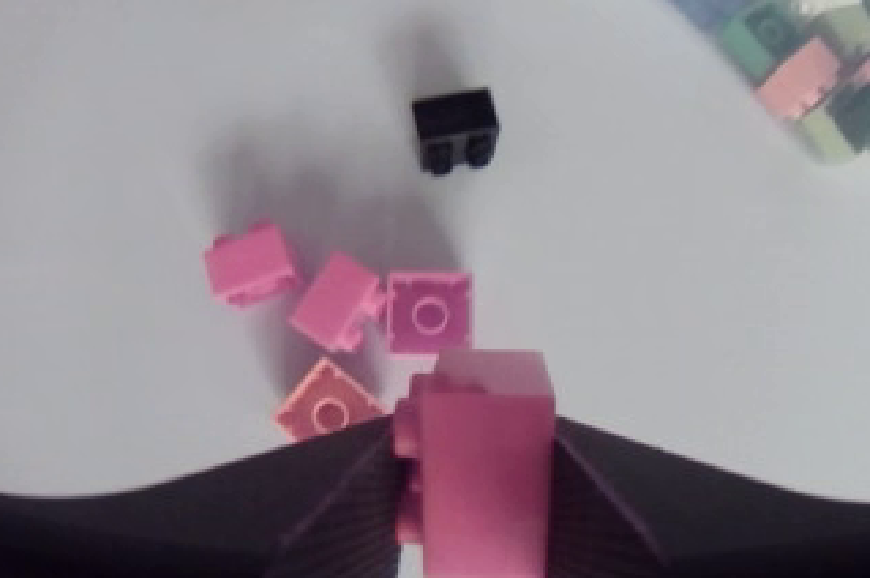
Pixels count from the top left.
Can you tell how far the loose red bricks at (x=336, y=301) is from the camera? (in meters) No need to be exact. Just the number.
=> 0.22
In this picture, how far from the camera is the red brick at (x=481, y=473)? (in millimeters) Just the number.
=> 88
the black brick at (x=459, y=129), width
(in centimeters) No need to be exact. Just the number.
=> 3
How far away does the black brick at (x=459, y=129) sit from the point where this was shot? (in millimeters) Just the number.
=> 232
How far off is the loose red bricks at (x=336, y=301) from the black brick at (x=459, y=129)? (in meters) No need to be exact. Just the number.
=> 0.08
